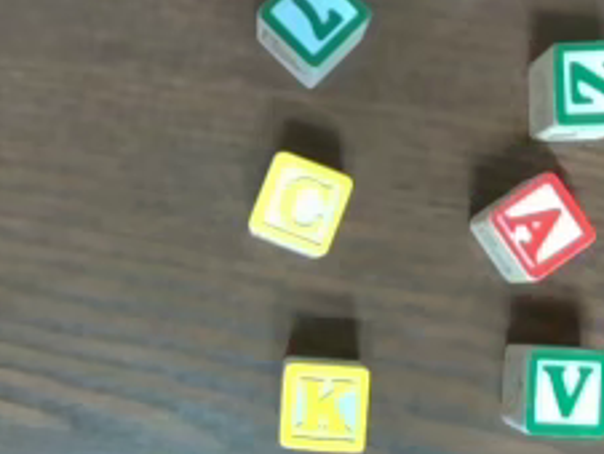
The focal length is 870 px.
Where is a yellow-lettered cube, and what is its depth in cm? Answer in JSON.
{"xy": [303, 193], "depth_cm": 30.8}
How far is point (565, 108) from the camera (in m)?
0.308
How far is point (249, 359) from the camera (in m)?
0.337
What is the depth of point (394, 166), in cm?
33.8
